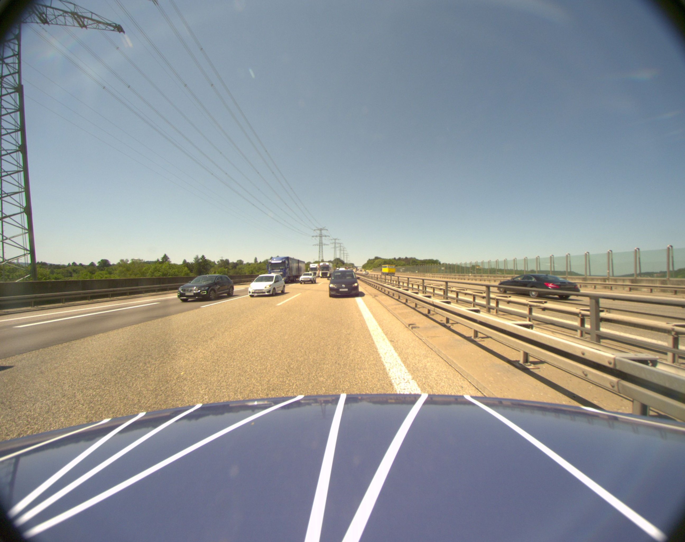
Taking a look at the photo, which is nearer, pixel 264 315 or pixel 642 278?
pixel 264 315

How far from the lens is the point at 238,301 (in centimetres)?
1442

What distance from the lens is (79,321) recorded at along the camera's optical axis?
30.5 ft

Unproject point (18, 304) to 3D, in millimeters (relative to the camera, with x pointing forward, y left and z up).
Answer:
(11409, 15422, -1442)

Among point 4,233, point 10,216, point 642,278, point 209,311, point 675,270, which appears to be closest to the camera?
point 209,311

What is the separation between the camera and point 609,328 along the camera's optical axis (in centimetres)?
428

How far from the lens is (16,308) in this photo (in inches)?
480

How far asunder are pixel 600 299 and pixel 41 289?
2780 centimetres

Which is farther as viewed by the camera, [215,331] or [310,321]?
[310,321]

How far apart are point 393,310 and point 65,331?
10.9 m

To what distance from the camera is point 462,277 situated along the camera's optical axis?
46939 millimetres

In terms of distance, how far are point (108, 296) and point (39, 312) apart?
5.49 m

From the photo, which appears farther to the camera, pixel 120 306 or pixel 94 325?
pixel 120 306

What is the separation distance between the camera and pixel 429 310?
20.8 ft

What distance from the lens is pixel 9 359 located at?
514cm

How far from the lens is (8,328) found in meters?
8.47

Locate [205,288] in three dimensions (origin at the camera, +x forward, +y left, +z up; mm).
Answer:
(13777, 7933, -864)

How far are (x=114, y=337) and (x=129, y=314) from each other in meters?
5.07

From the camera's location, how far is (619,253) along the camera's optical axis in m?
21.0

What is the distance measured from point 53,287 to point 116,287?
3809mm

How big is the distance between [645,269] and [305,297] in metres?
27.2

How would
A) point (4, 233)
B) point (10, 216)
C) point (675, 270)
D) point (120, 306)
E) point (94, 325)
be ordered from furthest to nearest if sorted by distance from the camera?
1. point (4, 233)
2. point (10, 216)
3. point (675, 270)
4. point (120, 306)
5. point (94, 325)

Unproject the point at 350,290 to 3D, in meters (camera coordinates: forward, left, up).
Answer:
(13.30, -0.36, -0.96)
